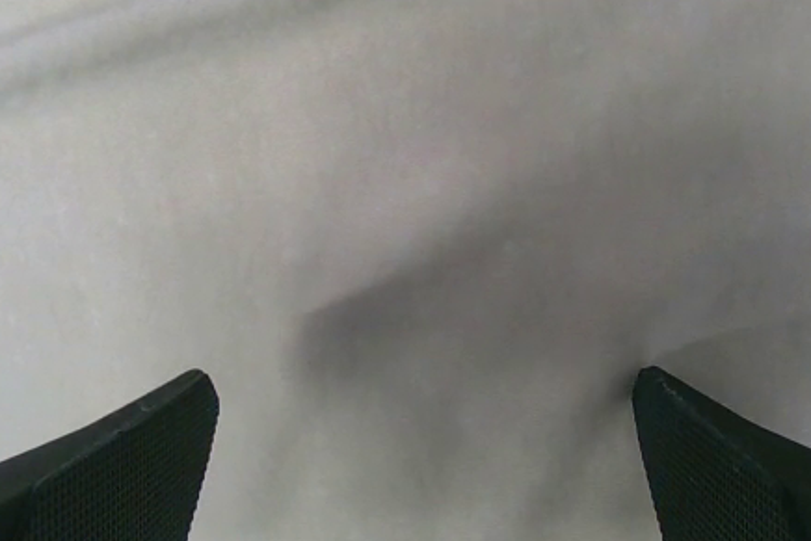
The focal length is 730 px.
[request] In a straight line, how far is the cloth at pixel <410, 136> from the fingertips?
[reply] The cloth at pixel <410, 136> lies roughly 52 mm from the fingertips.
